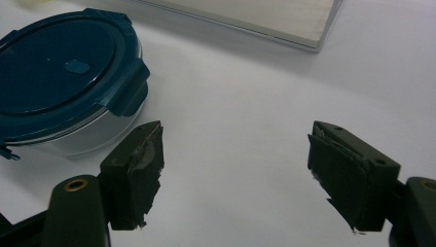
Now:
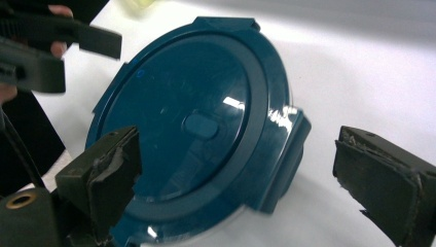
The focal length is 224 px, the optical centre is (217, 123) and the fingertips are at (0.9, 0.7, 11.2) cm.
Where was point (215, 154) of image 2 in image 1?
[86, 82]
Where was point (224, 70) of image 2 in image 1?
[99, 38]
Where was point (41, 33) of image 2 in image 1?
out of view
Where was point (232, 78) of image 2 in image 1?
[105, 43]
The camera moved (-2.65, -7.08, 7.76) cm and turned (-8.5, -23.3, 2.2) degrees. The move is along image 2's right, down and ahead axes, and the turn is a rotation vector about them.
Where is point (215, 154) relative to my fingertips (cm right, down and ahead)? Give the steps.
In image 1: (86, 82)
Lens distortion: small
Without the rotation = (86, 82) rotated by (8.5, 23.3, -2.2) degrees = (185, 57)
Shift in y = 57 − 154 = -97 px
Pixels from centre = 57 − 123 = -66 px
Depth = (focal length × move down − pixels from centre × move ahead) / shift = (224 × (-7.08) − (-66) × 7.76) / (-97) = (-1585.92 − (-512.16)) / (-97) = -1073.76 / (-97) = 11.1 cm
Right of the camera = (x − centre x) × depth / focal length = (215 − 217) × 11.1 / 224 = -0.1 cm
Down from the camera = (y − centre y) × depth / focal length = (154 − 123) × 11.1 / 224 = 1.5 cm
From the fingertips = (right, down, depth) − fingertips = (-0.1, 1.5, 11.1) − (0.9, 0.7, 11.2) = (-1.0, 0.8, -0.1) cm
Between the fingers? yes
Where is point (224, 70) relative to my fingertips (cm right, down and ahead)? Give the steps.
In image 1: (99, 38)
Lens distortion: small
Without the rotation = (99, 38) rotated by (8.5, 23.3, -2.2) degrees = (192, 13)
Shift in y = 13 − 70 = -57 px
Pixels from centre = 13 − 123 = -110 px
Depth = (focal length × move down − pixels from centre × move ahead) / shift = (224 × (-7.08) − (-110) × 7.76) / (-57) = (-1585.92 − (-853.6)) / (-57) = -732.32 / (-57) = 12.8 cm
Right of the camera = (x − centre x) × depth / focal length = (224 − 217) × 12.8 / 224 = 0.4 cm
Down from the camera = (y − centre y) × depth / focal length = (70 − 123) × 12.8 / 224 = -3.0 cm
From the fingertips = (right, down, depth) − fingertips = (0.4, -3.0, 12.8) − (0.9, 0.7, 11.2) = (-0.5, -3.7, 1.6) cm
Between the fingers? no
